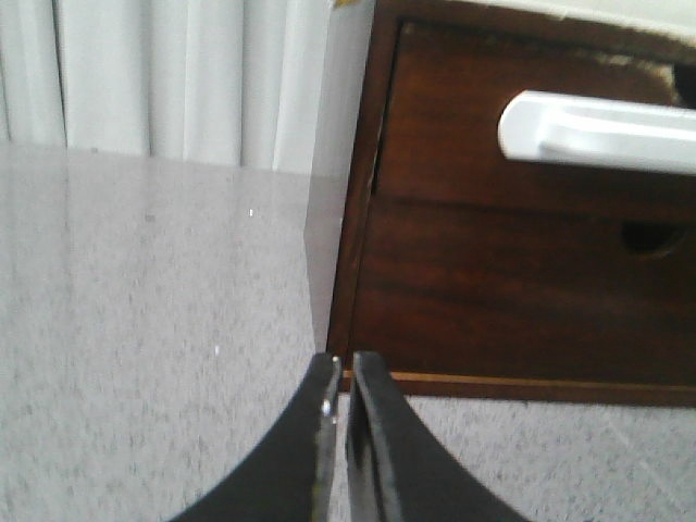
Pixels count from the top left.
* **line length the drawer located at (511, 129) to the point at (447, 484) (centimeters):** 21.8
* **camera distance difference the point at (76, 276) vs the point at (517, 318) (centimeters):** 10.7
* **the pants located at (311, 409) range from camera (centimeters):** pants not found
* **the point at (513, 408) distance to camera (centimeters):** 31.6
